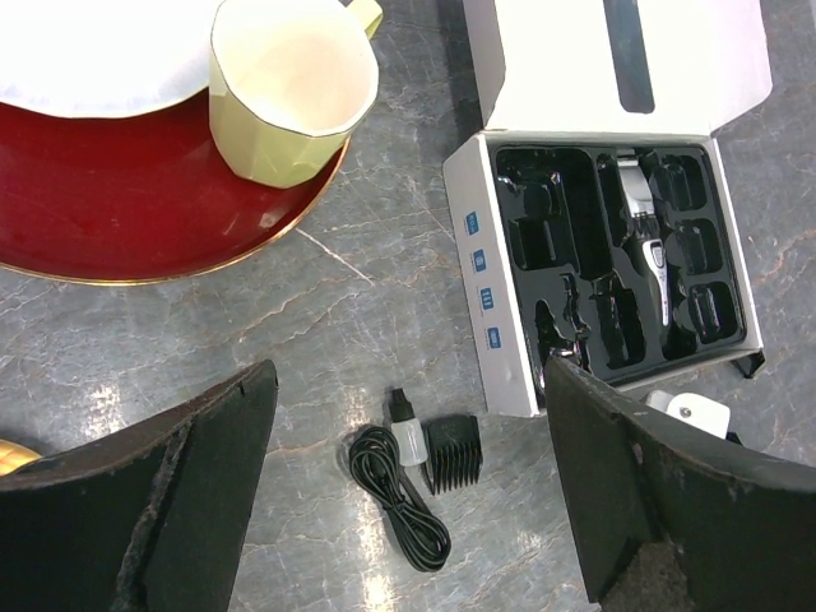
The gap between the jaw tips and the box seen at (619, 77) is about 38.8 cm.
Moving straight along its axis, the tool tip reaches the level of the black comb attachment after 6.5 cm.
The gap between the jaw tips and the small bottle is about 21.4 cm.
